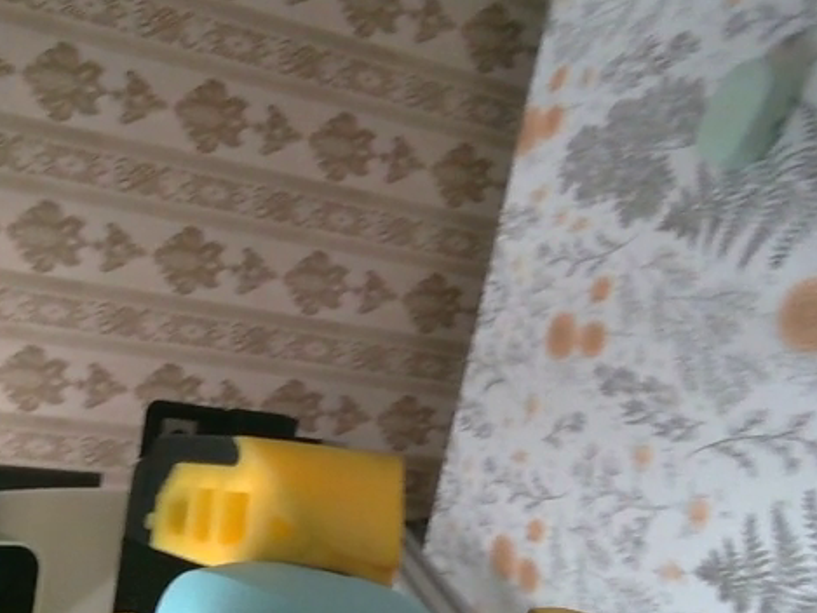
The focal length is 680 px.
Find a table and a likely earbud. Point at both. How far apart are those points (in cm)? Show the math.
Table: at (706, 488), depth ≈ 40.8 cm
Likely earbud: at (748, 103), depth ≈ 38.3 cm
Gap across the image ≈ 22.3 cm
Depth gap = 40.8 - 38.3 = 2.5 cm
Straight-line distance = √(gap across the image² + depth gap²) = √(22.3² + 2.5²) = 22.4 cm
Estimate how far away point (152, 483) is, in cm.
15.9
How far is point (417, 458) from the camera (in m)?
0.811
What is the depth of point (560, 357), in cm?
56.3
